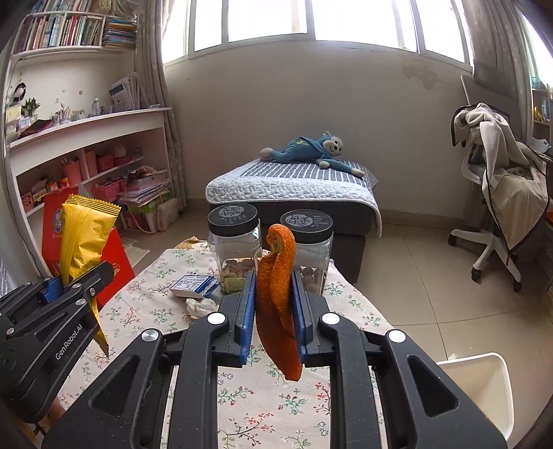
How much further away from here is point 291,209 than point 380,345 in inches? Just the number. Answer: 22.7
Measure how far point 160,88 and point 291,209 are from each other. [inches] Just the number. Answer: 44.8
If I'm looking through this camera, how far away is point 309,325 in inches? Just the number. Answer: 2.9
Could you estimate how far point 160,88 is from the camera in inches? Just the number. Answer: 39.0
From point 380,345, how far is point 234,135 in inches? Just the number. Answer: 50.7
